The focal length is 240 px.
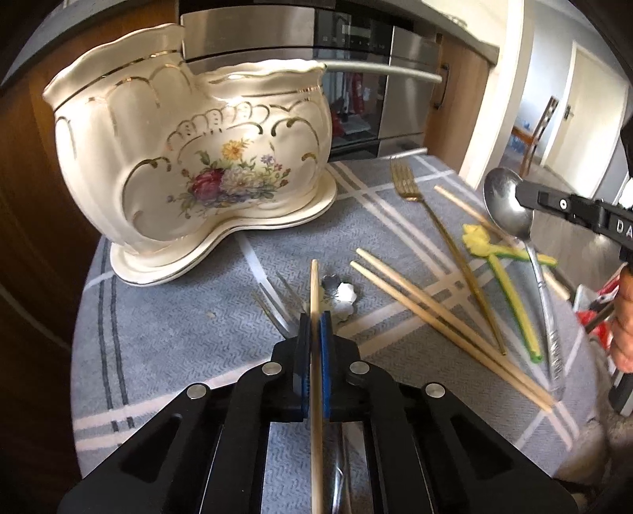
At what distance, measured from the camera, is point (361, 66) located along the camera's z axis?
0.971 ft

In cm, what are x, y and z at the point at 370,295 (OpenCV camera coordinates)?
(3.4, 2.1, 14.8)

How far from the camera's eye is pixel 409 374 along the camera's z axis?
0.381ft

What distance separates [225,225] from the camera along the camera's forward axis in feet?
0.490

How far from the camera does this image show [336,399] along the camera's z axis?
0.218ft

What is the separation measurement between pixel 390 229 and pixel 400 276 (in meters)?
0.045

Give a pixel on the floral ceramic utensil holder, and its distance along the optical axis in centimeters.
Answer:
(190, 166), 9.9 centimeters

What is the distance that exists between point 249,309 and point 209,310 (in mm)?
26

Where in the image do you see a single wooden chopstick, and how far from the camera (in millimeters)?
[315, 285], 143 millimeters

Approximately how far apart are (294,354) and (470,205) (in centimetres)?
23.8

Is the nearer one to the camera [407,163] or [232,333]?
[232,333]

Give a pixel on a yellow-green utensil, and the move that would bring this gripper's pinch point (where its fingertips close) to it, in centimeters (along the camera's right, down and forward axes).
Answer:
(506, 285), offset (14.9, -1.6, 1.7)

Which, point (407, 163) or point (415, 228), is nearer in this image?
point (415, 228)

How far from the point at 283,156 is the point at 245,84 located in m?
0.044

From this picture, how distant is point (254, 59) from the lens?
0.801 feet

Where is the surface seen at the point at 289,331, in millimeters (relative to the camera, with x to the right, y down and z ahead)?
(-15, 39, 131)

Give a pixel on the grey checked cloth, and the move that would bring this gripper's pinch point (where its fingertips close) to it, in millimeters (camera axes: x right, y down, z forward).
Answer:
[178,316], offset (-85, 0, 1)

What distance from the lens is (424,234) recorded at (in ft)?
0.610

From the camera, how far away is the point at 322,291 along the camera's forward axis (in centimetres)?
14.7

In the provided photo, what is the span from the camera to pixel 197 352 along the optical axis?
11.8 centimetres

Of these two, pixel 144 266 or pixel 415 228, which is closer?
pixel 144 266

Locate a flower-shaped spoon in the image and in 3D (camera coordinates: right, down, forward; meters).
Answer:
(340, 293), at (0.014, 0.018, 0.137)
